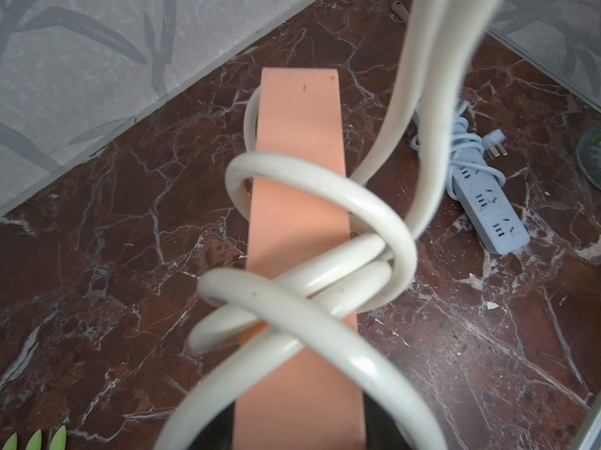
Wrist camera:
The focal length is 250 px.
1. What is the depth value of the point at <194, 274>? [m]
The point at <194, 274> sits about 0.346 m away.
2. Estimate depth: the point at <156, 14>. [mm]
Roughly 367 mm.
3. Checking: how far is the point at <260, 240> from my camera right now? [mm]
Around 75 mm.
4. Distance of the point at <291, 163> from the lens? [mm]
Roughly 73 mm.
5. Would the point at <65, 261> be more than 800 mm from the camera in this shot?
Nope.
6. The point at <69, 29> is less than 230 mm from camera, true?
Nope.
